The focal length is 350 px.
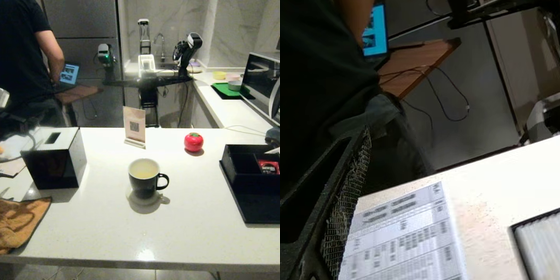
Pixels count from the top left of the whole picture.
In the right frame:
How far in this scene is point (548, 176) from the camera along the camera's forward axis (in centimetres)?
42.5

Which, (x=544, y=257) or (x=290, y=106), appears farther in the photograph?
(x=290, y=106)

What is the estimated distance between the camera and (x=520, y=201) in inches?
16.18

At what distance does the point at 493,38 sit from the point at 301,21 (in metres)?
1.188

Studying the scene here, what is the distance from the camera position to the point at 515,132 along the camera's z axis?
1846mm

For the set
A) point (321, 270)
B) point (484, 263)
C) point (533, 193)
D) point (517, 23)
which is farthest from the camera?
point (517, 23)

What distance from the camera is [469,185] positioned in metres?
0.476

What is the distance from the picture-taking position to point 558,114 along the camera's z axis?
4.860ft

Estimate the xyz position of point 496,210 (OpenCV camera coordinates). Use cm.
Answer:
(9.5, 8.7, 41.8)

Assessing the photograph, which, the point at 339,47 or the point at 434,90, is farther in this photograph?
the point at 434,90

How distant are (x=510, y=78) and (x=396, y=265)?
144.3cm

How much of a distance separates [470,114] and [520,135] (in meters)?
0.301

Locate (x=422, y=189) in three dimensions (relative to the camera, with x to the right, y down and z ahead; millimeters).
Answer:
(5, 73, 511)

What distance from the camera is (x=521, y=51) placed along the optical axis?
1628 millimetres

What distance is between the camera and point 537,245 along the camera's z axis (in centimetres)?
18.3

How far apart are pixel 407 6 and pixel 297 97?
35.55 inches

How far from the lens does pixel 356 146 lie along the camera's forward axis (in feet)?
0.392
